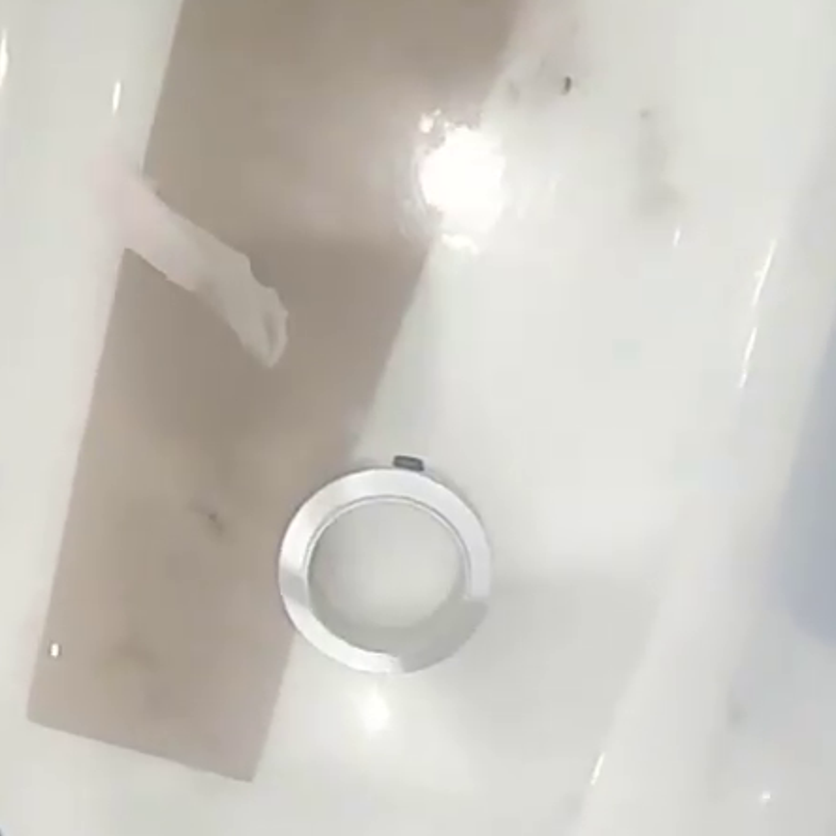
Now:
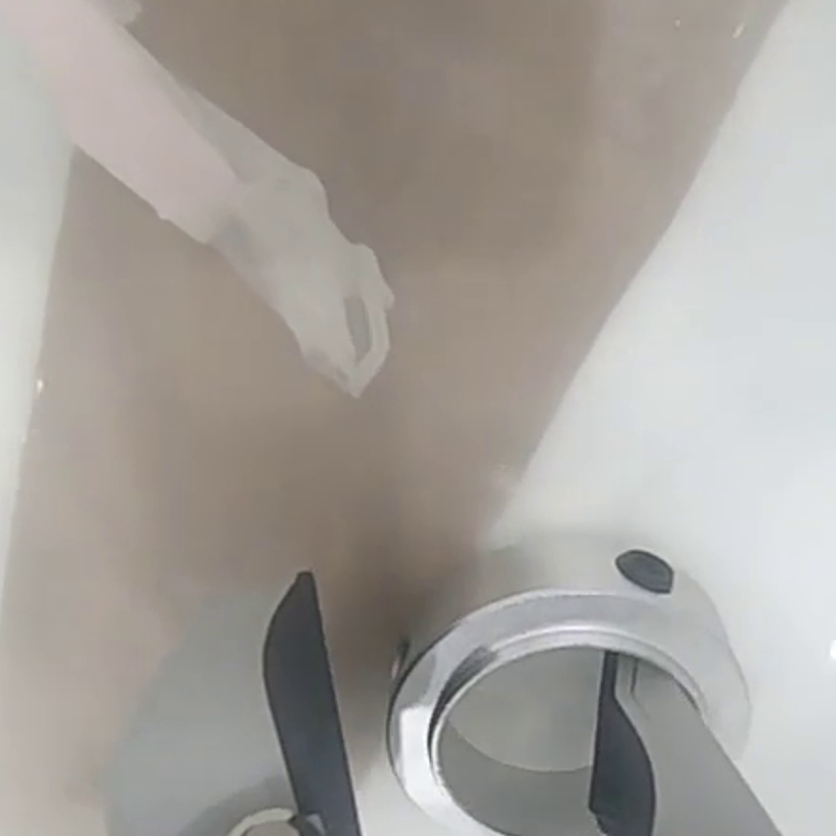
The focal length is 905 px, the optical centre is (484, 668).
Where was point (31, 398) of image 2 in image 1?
[94, 385]
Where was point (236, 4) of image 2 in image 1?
[204, 180]
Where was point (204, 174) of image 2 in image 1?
[189, 259]
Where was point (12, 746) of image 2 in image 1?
[62, 629]
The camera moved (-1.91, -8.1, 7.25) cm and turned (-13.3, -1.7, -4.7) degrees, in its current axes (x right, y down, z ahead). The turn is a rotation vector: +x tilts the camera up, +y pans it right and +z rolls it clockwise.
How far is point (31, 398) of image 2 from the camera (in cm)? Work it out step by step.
In image 1: (94, 385)
Lens distortion: too large to triangulate
Estimated depth ≈ 10.7 cm
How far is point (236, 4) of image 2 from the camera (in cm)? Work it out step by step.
In image 1: (204, 180)
Lens distortion: too large to triangulate
Estimated depth ≈ 8.4 cm
